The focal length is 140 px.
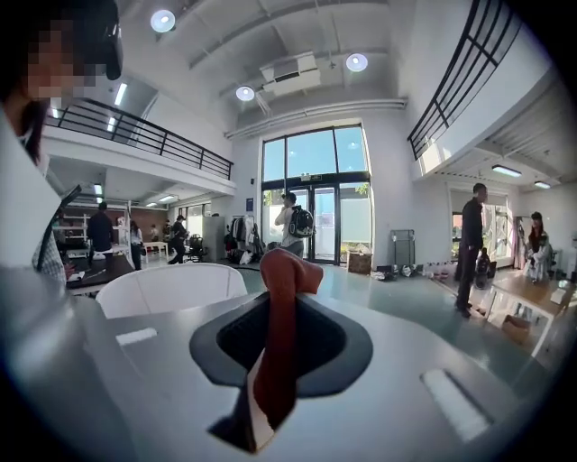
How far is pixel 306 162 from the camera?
3.762m

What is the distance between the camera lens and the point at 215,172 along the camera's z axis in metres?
3.886

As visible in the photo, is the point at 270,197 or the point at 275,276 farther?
the point at 270,197

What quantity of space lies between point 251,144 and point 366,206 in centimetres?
409.5

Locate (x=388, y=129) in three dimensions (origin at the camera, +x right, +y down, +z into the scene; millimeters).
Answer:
(2672, -2591, 2627)

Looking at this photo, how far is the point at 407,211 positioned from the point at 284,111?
439.1 cm

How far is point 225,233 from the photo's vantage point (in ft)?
14.581

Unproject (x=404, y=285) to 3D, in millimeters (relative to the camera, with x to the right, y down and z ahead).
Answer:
(2212, 1099, 1974)

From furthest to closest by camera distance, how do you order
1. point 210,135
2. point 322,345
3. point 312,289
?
point 210,135 > point 312,289 > point 322,345

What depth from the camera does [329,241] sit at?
11.667 ft

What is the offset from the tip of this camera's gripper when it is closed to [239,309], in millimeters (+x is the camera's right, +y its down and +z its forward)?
(-22, -3, -33)

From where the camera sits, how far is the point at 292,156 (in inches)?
153.81

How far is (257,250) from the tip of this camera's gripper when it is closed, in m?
3.930

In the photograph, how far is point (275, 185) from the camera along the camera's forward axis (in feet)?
13.469

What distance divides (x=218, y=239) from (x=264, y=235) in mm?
1546

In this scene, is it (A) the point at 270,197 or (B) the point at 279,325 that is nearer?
(B) the point at 279,325

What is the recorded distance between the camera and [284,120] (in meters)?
3.477

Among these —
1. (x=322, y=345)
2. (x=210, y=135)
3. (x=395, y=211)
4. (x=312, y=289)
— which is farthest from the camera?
(x=210, y=135)

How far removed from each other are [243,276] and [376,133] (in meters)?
4.840

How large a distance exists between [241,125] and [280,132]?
61.96 inches

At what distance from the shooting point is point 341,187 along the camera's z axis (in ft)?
11.291

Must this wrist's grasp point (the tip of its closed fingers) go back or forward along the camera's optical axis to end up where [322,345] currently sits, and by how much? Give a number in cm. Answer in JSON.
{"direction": "back", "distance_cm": 4.1}

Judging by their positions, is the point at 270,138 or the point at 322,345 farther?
the point at 270,138

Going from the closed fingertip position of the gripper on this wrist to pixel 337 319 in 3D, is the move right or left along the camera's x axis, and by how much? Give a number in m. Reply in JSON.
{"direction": "right", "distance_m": 0.035}

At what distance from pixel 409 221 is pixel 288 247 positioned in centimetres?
291.7

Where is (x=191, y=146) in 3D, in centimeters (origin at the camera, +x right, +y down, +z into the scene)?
(-266.3, -225.5, 299.6)

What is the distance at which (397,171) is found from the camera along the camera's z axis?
2.624 metres
